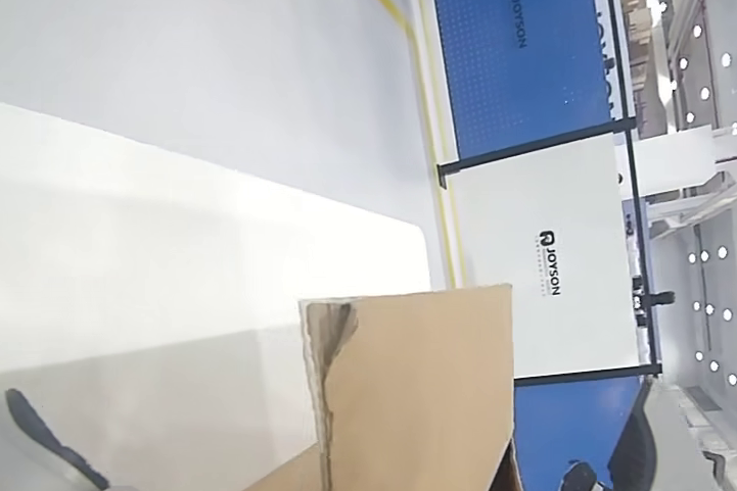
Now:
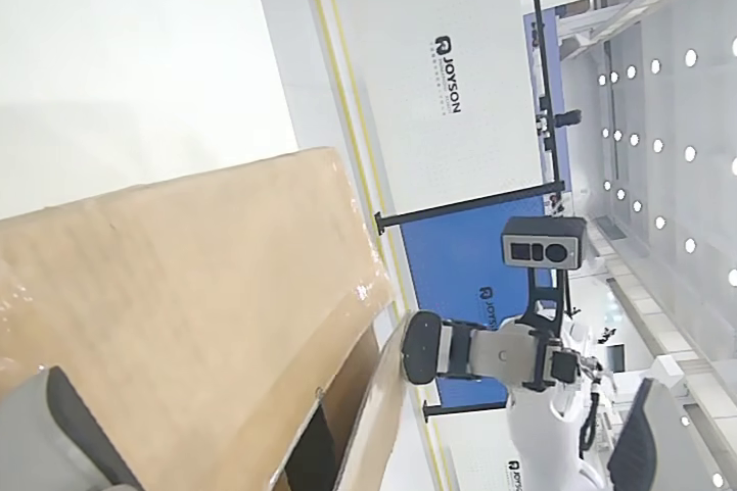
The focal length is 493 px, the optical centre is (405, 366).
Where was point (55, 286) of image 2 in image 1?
out of view
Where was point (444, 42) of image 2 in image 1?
[547, 235]
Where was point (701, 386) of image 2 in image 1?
out of view
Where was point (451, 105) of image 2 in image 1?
[551, 288]
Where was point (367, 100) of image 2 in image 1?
[471, 276]
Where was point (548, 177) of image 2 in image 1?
[643, 351]
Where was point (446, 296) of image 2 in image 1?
[532, 461]
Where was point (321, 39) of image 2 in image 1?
[436, 224]
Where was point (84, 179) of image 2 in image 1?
[299, 442]
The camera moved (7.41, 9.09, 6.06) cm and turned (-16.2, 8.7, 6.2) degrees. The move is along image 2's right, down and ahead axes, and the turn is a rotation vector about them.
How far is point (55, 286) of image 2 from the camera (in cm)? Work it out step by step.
Match in image 1: out of view, so can't triangulate
Depth by eye ≈ 12.1 cm
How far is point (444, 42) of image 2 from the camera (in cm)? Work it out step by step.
Match in image 1: (547, 235)
Lens distortion: too large to triangulate
Depth by eye ≈ 258.6 cm
